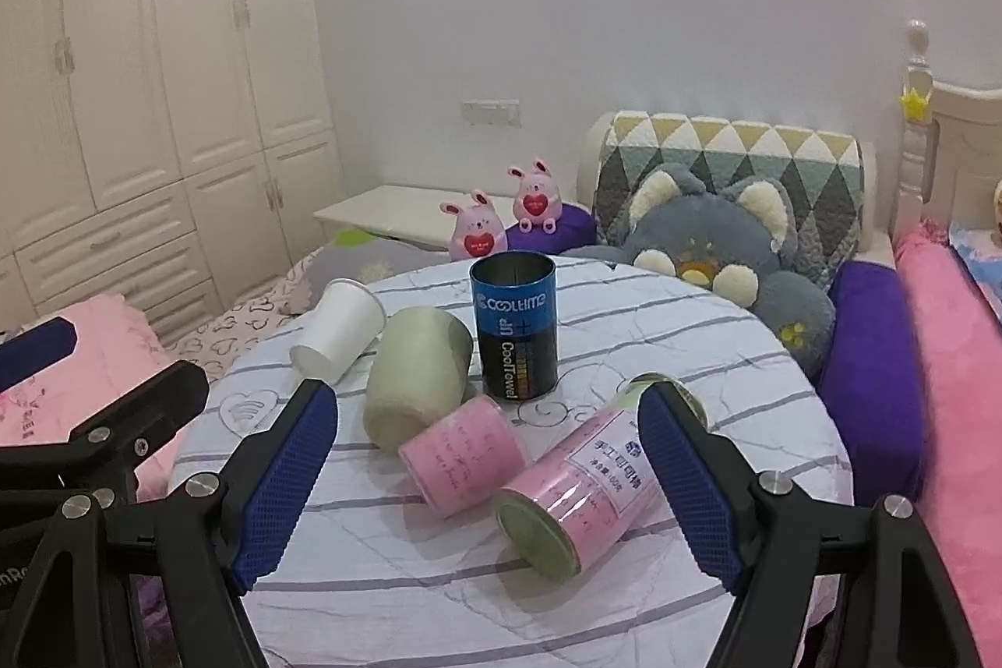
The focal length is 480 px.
Which side edge of the image does the white paper cup at (336, 328) fail to be nearer to than the blue Cooltime can at (514, 326), right or left?

Right.

An arrow in the image starts at the white paper cup at (336, 328) and ends at the pink labelled can at (573, 490). Ignoring vertical movement, which way does it point, right or left?

Right.

